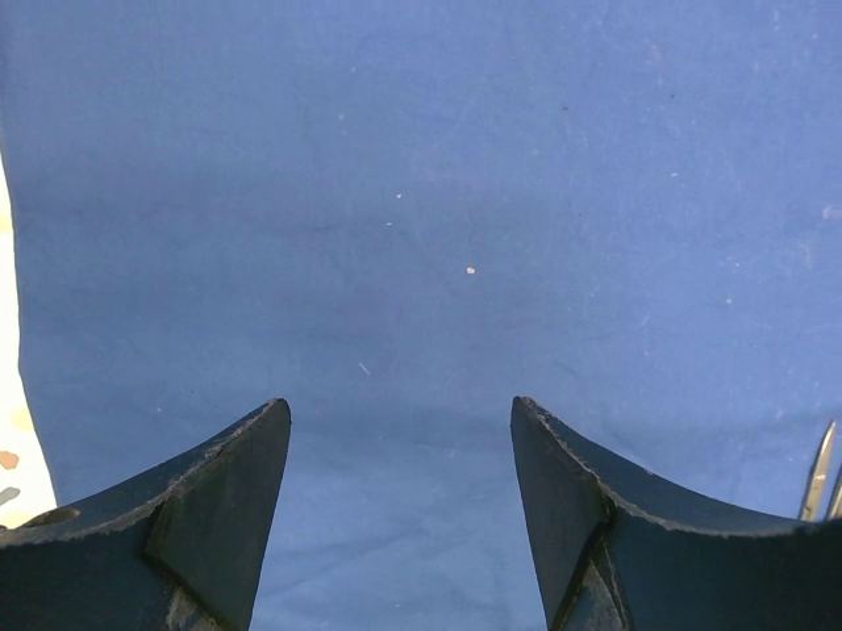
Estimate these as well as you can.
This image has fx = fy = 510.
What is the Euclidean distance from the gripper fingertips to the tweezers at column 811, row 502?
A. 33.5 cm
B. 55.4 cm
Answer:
A
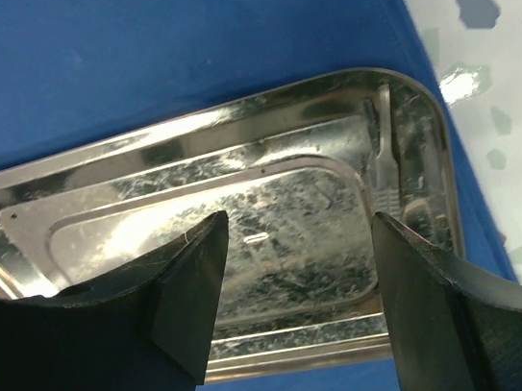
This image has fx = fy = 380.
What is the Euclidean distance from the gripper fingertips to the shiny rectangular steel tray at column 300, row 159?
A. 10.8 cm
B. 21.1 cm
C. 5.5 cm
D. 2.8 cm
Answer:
D
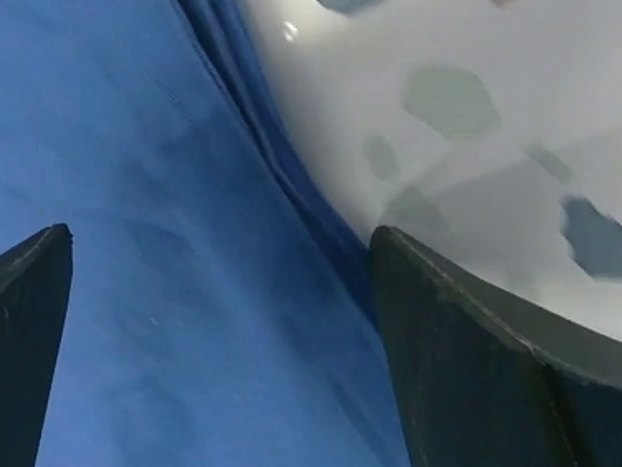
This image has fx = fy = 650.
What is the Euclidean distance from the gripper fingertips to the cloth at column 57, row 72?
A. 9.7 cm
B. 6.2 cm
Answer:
B
